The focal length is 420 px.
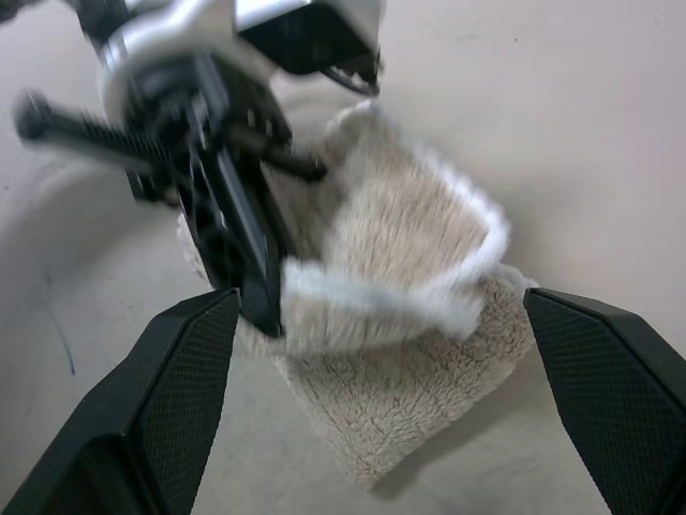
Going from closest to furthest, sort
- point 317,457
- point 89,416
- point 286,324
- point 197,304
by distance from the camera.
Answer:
1. point 89,416
2. point 197,304
3. point 286,324
4. point 317,457

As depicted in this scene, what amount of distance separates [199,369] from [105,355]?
18.1cm

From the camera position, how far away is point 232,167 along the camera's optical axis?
147 mm

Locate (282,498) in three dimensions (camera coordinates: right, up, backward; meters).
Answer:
(-0.024, -0.103, -0.181)

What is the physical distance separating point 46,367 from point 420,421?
7.81 inches

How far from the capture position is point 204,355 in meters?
0.079

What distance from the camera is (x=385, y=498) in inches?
6.76

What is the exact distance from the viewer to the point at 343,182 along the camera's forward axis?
195mm

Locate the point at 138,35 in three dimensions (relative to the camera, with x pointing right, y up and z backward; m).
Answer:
(-0.074, 0.082, -0.155)

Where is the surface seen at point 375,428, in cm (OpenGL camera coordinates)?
(1.5, -7.0, -17.4)

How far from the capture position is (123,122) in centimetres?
16.7

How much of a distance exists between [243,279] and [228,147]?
0.167ft

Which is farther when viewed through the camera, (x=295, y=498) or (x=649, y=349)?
(x=295, y=498)

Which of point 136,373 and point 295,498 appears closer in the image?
point 136,373

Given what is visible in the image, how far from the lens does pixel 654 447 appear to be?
6.2cm

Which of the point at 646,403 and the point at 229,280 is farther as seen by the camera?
the point at 229,280

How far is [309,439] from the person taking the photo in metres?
0.187

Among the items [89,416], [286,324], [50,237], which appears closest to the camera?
[89,416]

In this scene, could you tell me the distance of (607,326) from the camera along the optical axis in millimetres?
74

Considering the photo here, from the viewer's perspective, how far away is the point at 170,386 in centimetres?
6.5

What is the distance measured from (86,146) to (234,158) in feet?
0.156

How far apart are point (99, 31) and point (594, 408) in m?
0.208

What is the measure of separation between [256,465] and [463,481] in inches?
3.49
